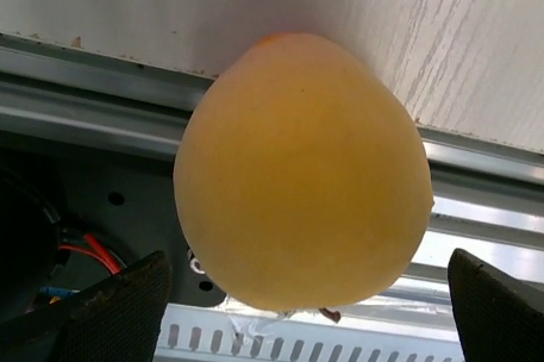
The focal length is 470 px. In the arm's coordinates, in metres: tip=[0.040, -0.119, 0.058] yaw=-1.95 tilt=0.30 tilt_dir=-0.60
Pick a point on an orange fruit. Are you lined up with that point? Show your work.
Orange fruit: at (302, 170)
Spot straight below the gripper: (304, 250)
Offset right in the image ≈ -0.001 m
Offset up in the image ≈ 0.040 m
Image right, in the arm's axes = (cos(yaw), sin(yaw)) = (cos(-1.95), sin(-1.95)) = (-0.370, -0.929)
Image up, in the arm's axes = (-sin(yaw), cos(yaw)) = (0.929, -0.370)
Move = offset right × image right + offset up × image up = -0.001 × (-0.370, -0.929) + 0.040 × (0.929, -0.370) = (0.038, -0.014) m
Target = tip + move = (0.040, -0.119) + (0.038, -0.014) = (0.078, -0.133) m
Length of the move = √(0.038² + (-0.014)²) = 0.040 m
Lined up (within 0.02 m)? 0.040 ≥ 0.02, so no
